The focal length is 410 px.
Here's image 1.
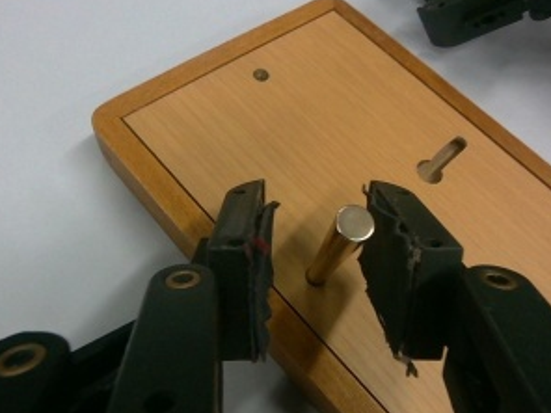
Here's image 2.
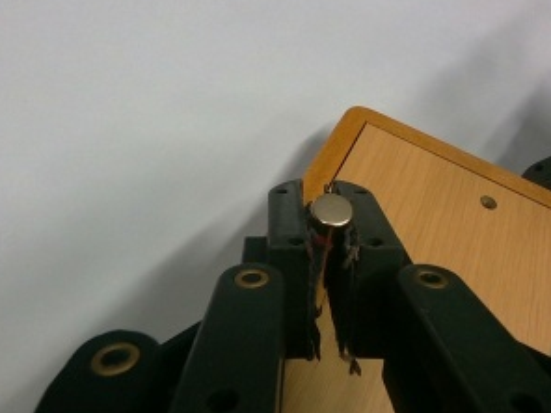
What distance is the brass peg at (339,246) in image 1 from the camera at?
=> 8.6 cm
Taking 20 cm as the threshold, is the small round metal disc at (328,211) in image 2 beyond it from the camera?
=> no
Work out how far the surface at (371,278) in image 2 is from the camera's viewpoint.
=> 7.5 cm
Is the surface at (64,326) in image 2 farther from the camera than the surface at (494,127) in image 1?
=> no
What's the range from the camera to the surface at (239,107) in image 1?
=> 14.3 cm
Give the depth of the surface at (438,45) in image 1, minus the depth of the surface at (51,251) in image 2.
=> 7.2 cm
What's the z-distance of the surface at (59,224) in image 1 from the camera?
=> 13.2 cm
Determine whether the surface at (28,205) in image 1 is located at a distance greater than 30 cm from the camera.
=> no
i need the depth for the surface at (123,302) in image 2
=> 11.9 cm
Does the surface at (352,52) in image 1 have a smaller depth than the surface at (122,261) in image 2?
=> no
